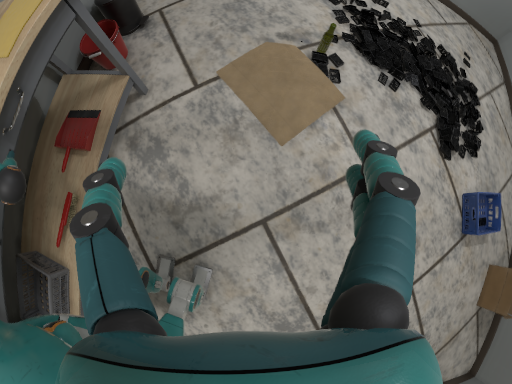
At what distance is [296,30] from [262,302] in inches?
66.31

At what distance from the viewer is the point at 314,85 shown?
1.221 m

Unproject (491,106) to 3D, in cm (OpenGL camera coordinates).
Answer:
(233.1, 84.6, -134.6)

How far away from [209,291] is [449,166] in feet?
5.852

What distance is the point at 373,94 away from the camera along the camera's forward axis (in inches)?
49.83

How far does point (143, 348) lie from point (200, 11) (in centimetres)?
182.5

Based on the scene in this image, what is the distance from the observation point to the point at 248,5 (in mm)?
1281

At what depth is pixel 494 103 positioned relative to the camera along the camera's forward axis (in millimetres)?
1354

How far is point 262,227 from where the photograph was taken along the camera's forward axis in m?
1.181

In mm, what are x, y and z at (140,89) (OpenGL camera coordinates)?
(-655, 581, -1125)

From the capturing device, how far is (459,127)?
3.905 ft

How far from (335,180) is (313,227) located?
0.922ft

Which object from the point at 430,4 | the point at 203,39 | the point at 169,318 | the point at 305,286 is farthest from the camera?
the point at 430,4

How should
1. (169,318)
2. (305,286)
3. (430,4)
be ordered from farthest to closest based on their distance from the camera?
1. (430,4)
2. (305,286)
3. (169,318)

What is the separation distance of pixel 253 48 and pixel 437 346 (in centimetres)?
257.9

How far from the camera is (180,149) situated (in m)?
1.192

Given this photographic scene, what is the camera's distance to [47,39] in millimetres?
406

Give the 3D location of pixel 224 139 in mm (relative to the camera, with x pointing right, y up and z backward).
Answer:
(-166, 277, -1205)

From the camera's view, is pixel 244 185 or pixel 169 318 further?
pixel 244 185

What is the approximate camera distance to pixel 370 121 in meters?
1.250

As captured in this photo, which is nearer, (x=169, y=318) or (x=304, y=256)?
(x=169, y=318)

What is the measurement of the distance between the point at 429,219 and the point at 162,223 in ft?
5.351

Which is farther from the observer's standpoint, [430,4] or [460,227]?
[430,4]
